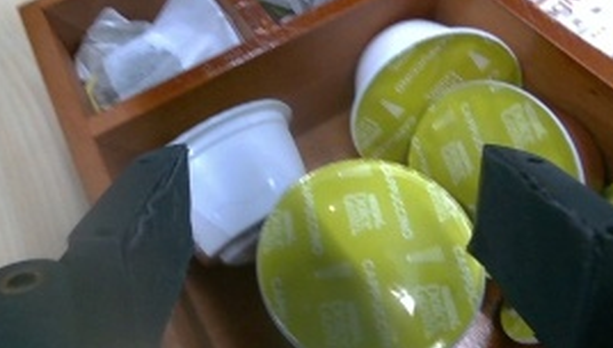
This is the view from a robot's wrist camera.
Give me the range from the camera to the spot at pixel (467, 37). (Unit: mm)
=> Approximately 139 millimetres.
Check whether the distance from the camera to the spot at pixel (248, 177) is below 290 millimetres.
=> yes
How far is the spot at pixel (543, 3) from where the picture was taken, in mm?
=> 163 millimetres, roughly.
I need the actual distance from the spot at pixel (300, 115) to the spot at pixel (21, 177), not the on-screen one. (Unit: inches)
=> I'd say 5 inches.
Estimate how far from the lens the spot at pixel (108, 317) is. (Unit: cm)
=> Depth: 7 centimetres.
